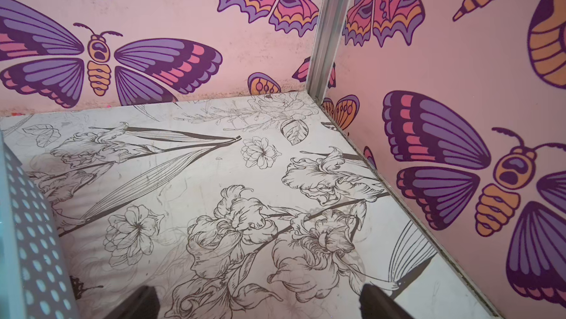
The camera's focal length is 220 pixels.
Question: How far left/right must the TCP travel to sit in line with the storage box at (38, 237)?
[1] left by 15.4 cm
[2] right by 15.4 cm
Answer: [1]

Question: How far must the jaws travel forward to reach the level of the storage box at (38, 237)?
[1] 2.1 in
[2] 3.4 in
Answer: [1]

